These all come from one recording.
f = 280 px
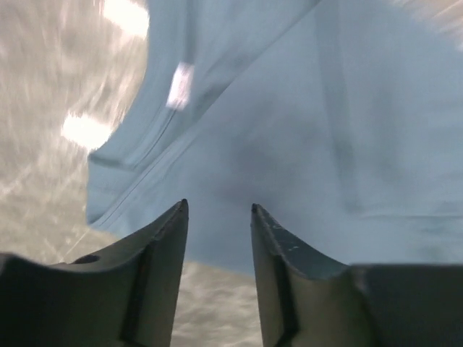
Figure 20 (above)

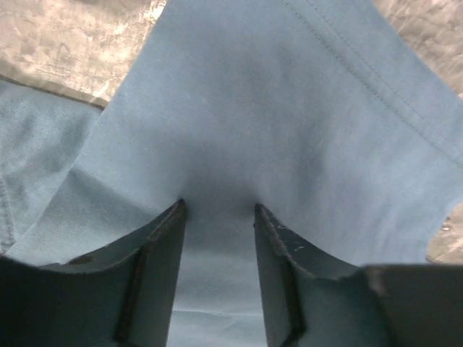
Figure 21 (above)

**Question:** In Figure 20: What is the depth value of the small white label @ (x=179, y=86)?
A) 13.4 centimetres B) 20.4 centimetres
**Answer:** B

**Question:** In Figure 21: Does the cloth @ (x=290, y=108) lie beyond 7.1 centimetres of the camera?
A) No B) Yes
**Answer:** B

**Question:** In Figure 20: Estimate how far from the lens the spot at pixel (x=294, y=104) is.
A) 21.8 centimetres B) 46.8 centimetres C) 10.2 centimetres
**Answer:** A

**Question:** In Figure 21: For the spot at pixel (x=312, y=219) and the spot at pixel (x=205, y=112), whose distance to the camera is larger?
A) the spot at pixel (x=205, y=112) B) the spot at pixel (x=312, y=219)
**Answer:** B

